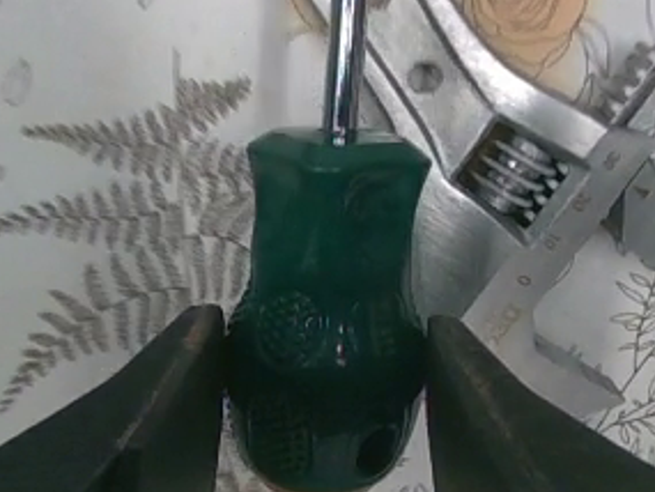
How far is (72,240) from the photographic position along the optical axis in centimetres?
20.0

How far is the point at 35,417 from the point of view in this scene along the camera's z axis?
21.5 centimetres

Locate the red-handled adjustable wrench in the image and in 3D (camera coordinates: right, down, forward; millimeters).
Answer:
(396, 12), at (14, -46, 176)

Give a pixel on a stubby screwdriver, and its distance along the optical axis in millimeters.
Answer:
(327, 286), 137 millimeters

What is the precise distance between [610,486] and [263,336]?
0.071m

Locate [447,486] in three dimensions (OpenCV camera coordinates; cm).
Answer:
(1.6, 3.1, 11.8)

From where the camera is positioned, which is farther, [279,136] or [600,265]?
[600,265]

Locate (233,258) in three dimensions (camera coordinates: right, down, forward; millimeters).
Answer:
(-21, 3, 202)

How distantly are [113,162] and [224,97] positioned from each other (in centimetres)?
2.8

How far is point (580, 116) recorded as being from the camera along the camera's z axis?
0.588 ft

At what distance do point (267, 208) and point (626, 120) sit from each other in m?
0.083

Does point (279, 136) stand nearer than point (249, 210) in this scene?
Yes

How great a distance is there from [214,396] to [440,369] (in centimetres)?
3.3

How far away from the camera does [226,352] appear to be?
14.4cm

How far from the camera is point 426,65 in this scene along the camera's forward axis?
180 mm

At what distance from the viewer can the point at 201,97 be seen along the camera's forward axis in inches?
7.48

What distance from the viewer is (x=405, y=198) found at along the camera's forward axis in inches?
5.42

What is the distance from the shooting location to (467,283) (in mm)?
191
